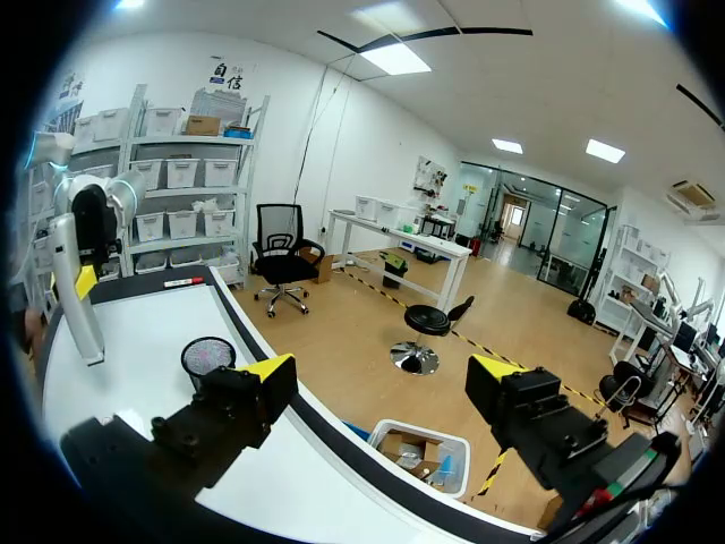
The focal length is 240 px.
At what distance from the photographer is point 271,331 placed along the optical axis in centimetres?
168.3

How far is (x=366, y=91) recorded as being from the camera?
2817 mm

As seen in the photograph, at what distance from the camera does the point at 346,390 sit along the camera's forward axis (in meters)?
1.323

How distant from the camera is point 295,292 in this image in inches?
89.75

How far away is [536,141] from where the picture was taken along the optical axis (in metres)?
3.154

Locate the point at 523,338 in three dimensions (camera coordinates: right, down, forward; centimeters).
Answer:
(162.9, 73.0, 220.8)

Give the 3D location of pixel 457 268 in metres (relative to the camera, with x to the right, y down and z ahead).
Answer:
(0.705, -0.037, 2.015)

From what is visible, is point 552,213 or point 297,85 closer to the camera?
point 297,85

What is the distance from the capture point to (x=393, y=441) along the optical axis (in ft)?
2.441

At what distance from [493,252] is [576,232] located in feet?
7.784

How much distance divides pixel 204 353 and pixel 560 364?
8.898ft

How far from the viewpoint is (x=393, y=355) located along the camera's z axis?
1.708 meters

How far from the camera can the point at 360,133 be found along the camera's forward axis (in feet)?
10.111

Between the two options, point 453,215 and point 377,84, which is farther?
point 453,215

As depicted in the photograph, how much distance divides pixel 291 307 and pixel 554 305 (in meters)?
4.173

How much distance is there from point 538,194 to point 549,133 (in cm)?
263.6

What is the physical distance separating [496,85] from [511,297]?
3108 millimetres

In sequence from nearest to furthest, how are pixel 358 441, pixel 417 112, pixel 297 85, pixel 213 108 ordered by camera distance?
pixel 358 441 → pixel 213 108 → pixel 297 85 → pixel 417 112

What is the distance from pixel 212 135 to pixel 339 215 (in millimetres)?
1641

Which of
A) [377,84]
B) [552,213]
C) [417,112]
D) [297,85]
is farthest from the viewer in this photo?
[552,213]

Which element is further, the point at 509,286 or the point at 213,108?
the point at 509,286

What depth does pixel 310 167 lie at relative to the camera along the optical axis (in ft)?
8.941

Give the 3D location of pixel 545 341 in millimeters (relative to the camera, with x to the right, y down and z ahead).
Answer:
(1961, 806, 2183)
